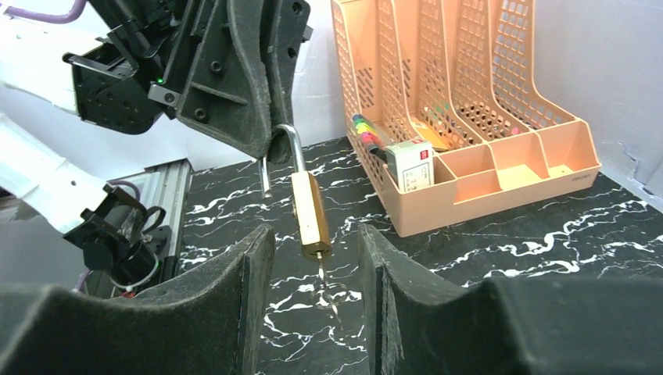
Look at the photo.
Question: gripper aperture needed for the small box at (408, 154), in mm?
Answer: 61 mm

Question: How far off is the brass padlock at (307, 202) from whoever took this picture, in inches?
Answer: 5.4 in

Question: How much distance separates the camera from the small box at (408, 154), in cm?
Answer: 45.2 cm

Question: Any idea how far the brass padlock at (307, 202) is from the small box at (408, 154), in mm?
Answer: 339 mm

